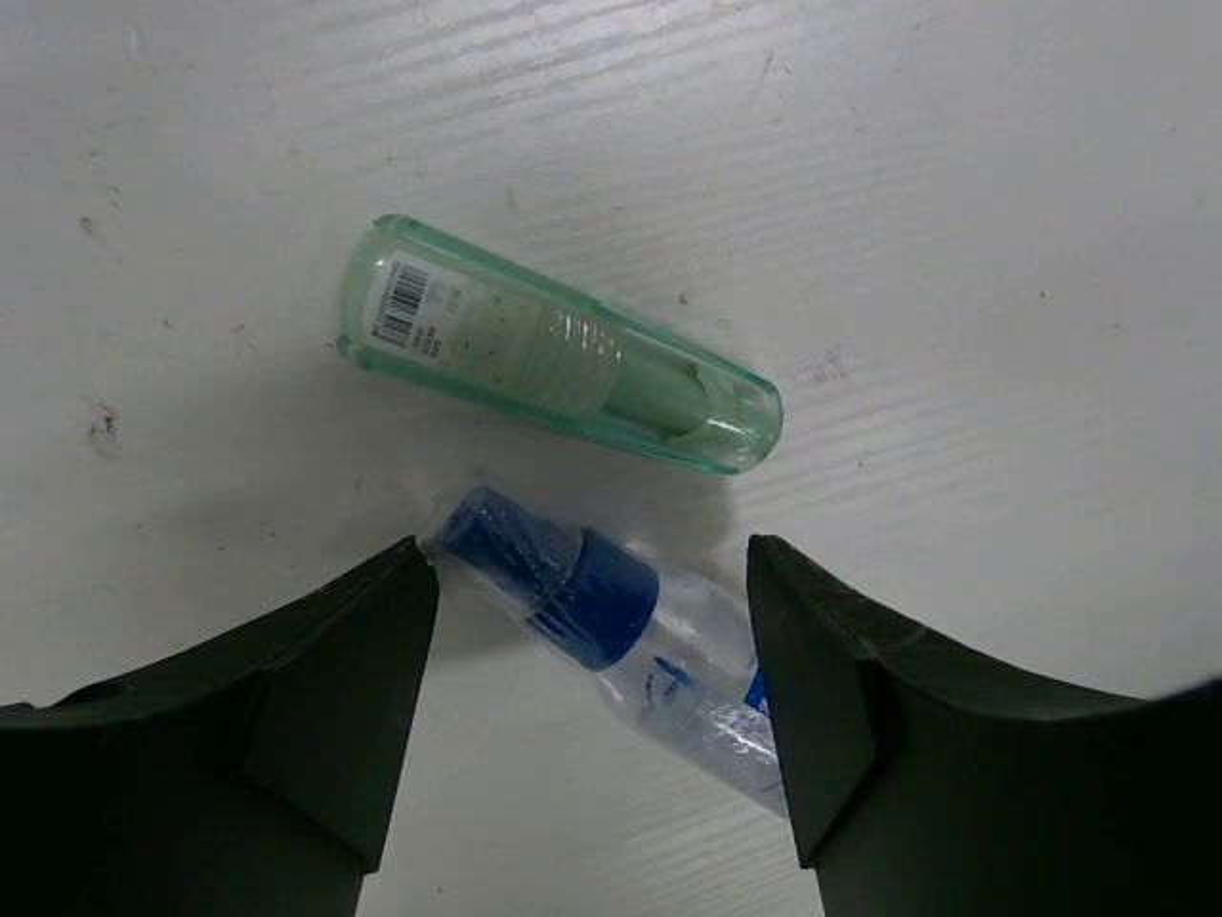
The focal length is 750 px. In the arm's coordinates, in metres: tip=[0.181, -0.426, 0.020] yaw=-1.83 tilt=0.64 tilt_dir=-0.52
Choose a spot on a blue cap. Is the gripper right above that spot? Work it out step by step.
Blue cap: pixel (575, 583)
Spot straight below the gripper: (587, 550)
Error right in the picture ≈ -0.003 m
Error up in the picture ≈ -0.003 m
Picture right, in the arm's axes = (cos(yaw), sin(yaw)) = (cos(-1.83), sin(-1.83)) = (-0.256, -0.967)
Picture up, in the arm's axes = (-sin(yaw), cos(yaw)) = (0.967, -0.256)
Move = error right × picture right + error up × picture up = -0.003 × (-0.256, -0.967) + (-0.003) × (0.967, -0.256) = (-0.002, 0.004) m
Goal = tip + move = (0.181, -0.426) + (-0.002, 0.004) = (0.179, -0.422) m
Distance to move = √((-0.002)² + 0.004²) = 0.004 m
Lined up (within 0.02 m)? 0.004 < 0.02, so yes
